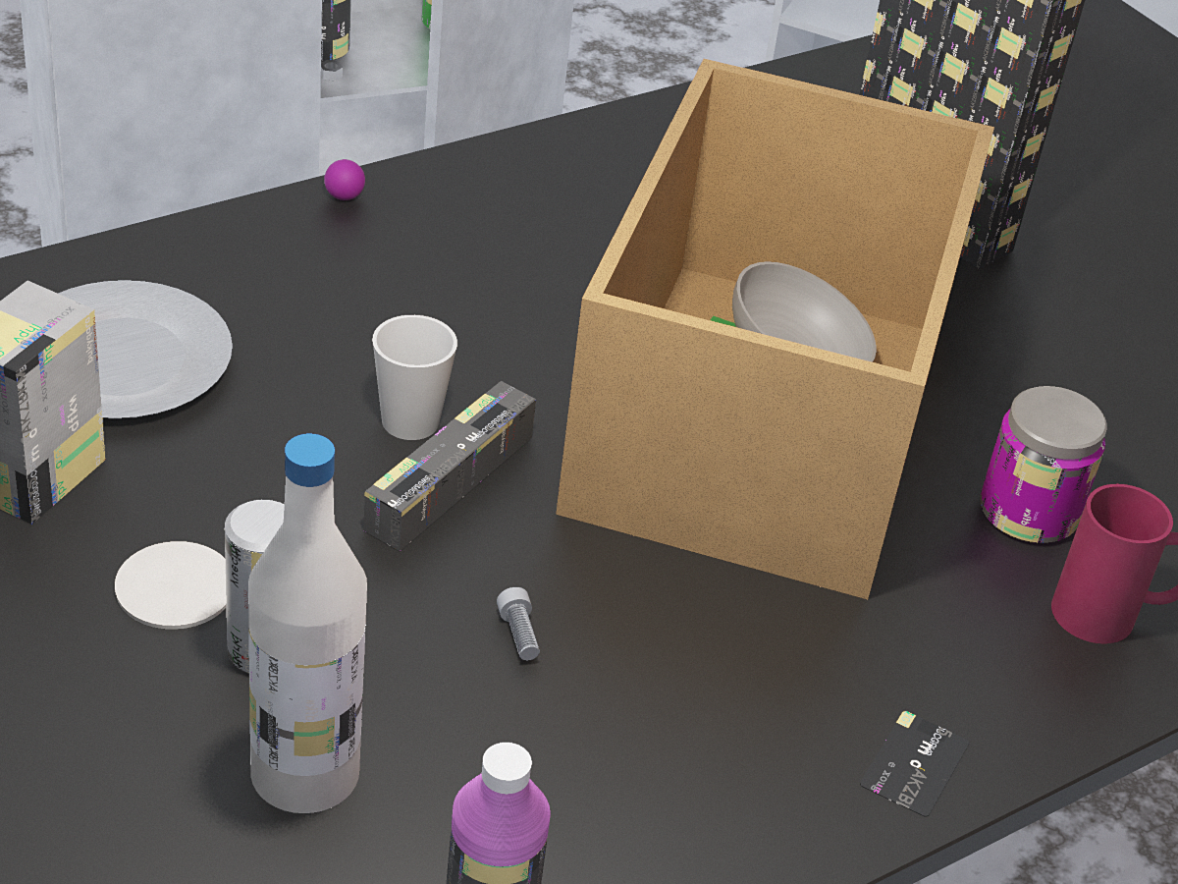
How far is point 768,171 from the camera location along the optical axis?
72.99 inches

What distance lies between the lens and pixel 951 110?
1.945 metres

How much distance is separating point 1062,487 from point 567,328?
47.0 centimetres

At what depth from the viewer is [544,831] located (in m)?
1.292

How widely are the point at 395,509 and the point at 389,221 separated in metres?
0.448

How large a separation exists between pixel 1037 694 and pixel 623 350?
412 mm

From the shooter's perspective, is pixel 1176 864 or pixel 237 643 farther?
pixel 1176 864

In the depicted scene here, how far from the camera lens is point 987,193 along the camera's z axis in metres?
1.952

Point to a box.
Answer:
(449, 466)

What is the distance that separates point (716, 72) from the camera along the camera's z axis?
1807mm

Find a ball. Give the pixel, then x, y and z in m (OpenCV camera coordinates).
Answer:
(345, 180), at (-0.231, -0.248, 1.953)

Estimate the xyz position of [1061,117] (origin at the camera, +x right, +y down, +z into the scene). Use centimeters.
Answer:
(51.1, -35.1, 223.1)

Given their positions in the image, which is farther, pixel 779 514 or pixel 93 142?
pixel 93 142

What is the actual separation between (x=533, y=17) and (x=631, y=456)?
1.029 m

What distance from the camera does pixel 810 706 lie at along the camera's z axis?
154.5cm

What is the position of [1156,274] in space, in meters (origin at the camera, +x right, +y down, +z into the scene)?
(0.557, -0.164, 2.023)

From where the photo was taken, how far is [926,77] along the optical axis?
1.952 meters

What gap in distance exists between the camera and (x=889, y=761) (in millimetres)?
1511

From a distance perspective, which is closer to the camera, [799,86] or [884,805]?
[884,805]
